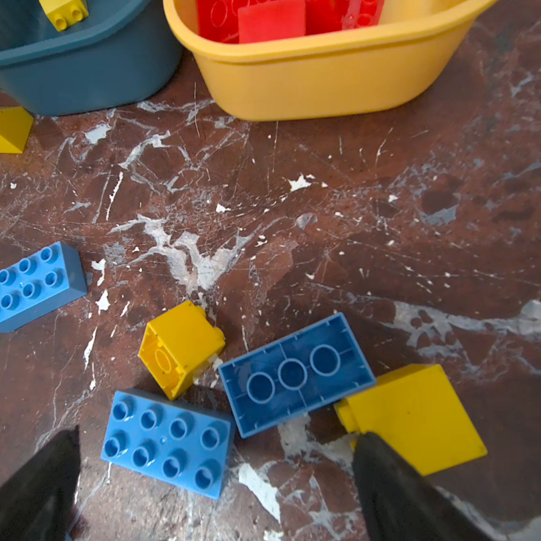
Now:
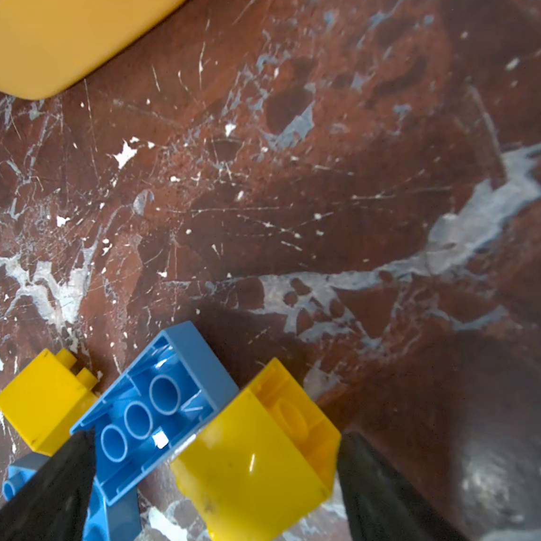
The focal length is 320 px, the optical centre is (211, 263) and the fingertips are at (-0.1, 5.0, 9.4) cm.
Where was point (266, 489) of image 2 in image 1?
[434, 436]
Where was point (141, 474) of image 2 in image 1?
[279, 419]
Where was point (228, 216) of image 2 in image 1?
[378, 253]
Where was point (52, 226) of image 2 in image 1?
[210, 209]
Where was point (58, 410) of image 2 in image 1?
[200, 352]
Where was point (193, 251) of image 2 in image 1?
[342, 268]
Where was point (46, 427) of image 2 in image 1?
[188, 363]
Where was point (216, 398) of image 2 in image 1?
[371, 370]
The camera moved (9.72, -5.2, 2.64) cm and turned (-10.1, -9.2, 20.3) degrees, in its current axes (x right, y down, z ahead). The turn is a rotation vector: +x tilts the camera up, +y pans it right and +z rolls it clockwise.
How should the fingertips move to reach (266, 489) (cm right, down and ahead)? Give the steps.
Match in image 1: (434, 436)
Lens distortion: small
With the camera's turn undone = (434, 436) rotated by (10.1, 9.2, -20.3) degrees = (546, 287)
Shift in x = 546 − 266 = 280 px
Pixels from centre = 546 − 211 = 335 px
Depth = (focal length × move right − pixels from centre × move ahead) ÷ shift = (320 × 9.72 − 335 × 2.64) ÷ 280 = (3110.4 − 884.4) ÷ 280 = 2226 ÷ 280 = 8.0 cm
Right of the camera ≈ 1.4 cm
Down from the camera ≈ 5.3 cm
From the fingertips = (right, down, depth) − fingertips = (1.4, 5.3, 8.0) − (-0.1, 5.0, 9.4) = (1.5, 0.3, -1.4) cm
Is that point where the fingertips would close? yes
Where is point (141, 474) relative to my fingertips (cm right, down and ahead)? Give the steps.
Match in image 1: (279, 419)
Lens distortion: small
With the camera's turn undone = (279, 419) rotated by (10.1, 9.2, -20.3) degrees = (369, 321)
Shift in x = 369 − 141 = 228 px
Pixels from centre = 369 − 211 = 158 px
Depth = (focal length × move right − pixels from centre × move ahead) ÷ shift = (320 × 9.72 − 158 × 2.64) ÷ 228 = (3110.4 − 417.12) ÷ 228 = 2693.28 ÷ 228 = 11.8 cm
Right of the camera ≈ -2.6 cm
Down from the camera ≈ 7.3 cm
From the fingertips = (right, down, depth) − fingertips = (-2.6, 7.3, 11.8) − (-0.1, 5.0, 9.4) = (-2.5, 2.3, 2.4) cm
Is that point where the fingertips would close? no
